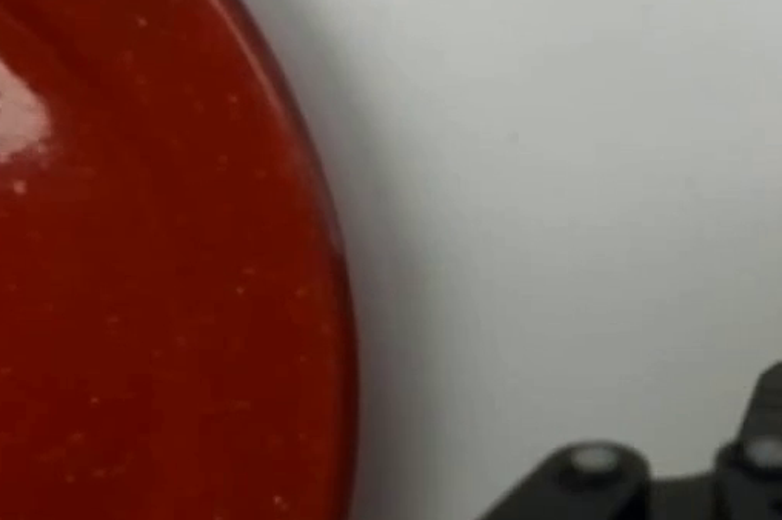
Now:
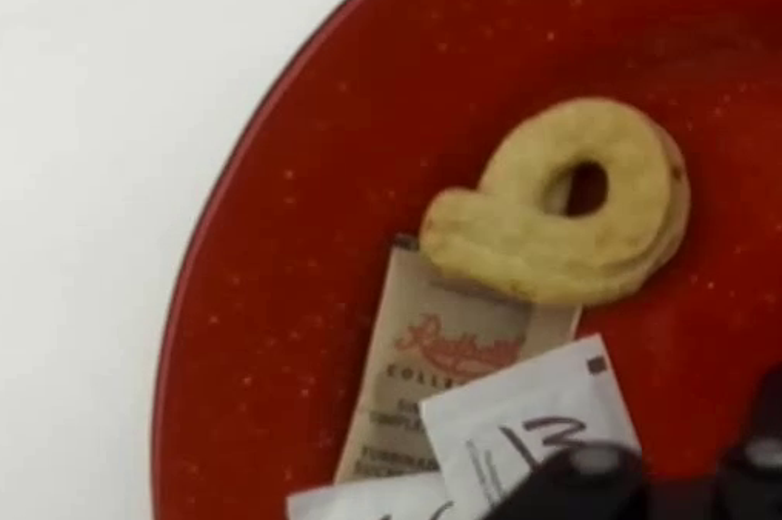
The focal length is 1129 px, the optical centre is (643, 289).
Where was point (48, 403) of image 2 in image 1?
out of view
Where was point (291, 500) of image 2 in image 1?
out of view
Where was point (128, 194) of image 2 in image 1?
out of view
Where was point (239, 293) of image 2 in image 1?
out of view
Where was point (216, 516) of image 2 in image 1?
out of view
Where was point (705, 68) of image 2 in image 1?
out of view
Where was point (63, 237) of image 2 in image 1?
out of view
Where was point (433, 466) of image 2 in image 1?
out of view
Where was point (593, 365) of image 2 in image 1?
out of view
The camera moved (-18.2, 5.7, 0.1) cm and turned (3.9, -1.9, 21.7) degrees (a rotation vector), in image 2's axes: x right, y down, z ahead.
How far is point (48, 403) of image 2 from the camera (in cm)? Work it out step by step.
Same point in image 1: out of view, so can't triangulate
Estimated depth ≈ 27.1 cm
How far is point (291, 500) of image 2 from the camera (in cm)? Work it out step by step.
Same point in image 1: out of view, so can't triangulate
Estimated depth ≈ 25.2 cm
